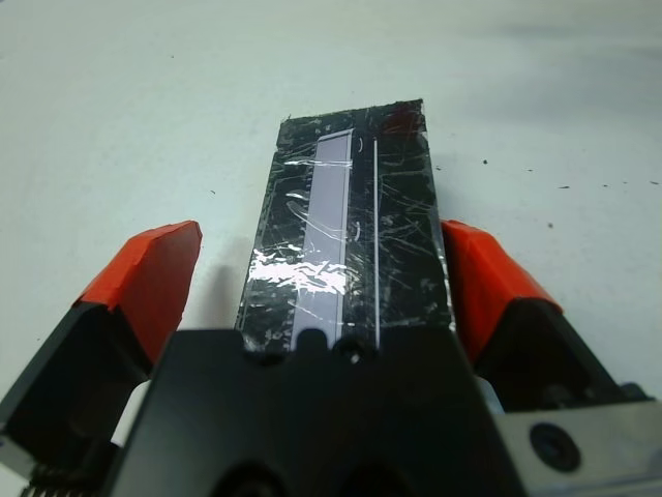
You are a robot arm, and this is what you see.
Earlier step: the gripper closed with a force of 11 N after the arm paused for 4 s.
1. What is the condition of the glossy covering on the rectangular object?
The covering appears scratched and creased.
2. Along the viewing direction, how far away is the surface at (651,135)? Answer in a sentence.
Judging by eye, the surface at (651,135) is 141 mm from the camera.
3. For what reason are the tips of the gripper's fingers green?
The tips of the gripper's fingers are not green; they are red.
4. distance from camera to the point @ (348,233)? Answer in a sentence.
Seen from the camera, the point @ (348,233) lies at a depth of 97 mm.
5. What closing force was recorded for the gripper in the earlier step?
11 N
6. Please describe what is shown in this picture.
A black gripper with two red-tipped fingers is positioned around a dark, shiny rectangular object with pale stripes, which rests on a whitish surface marked with small dark specks.
